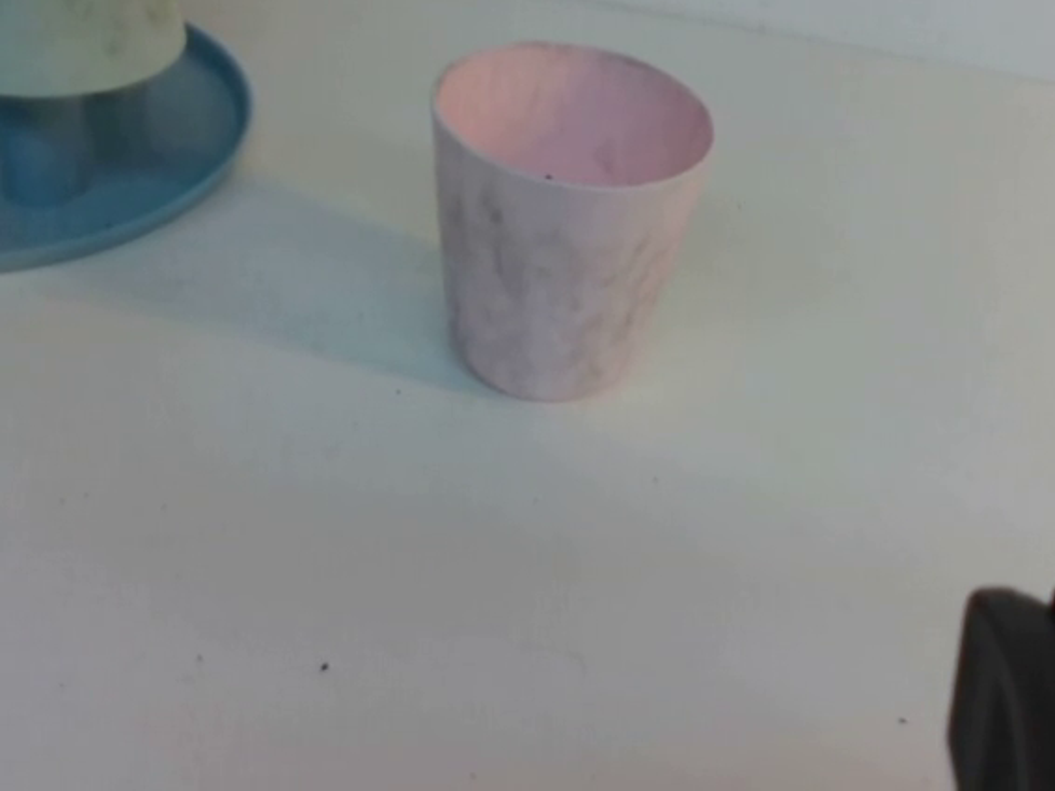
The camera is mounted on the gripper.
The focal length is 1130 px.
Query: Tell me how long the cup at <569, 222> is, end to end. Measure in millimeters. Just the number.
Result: 103
